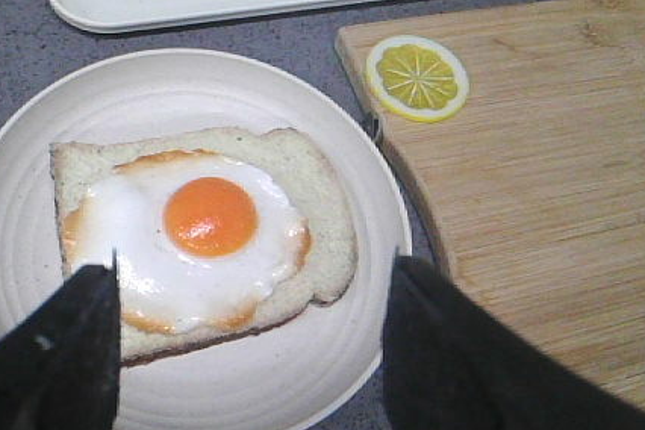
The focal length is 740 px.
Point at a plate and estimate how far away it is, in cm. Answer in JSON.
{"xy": [246, 394], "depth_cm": 31.2}
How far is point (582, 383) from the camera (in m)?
0.08
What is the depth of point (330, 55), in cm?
43.6
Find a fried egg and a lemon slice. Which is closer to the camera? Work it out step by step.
Fried egg: pixel (203, 229), depth ≈ 32.7 cm
Lemon slice: pixel (418, 77), depth ≈ 40.9 cm
Depths: 32.7 < 40.9
Closer to the camera: fried egg
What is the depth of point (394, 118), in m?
0.39
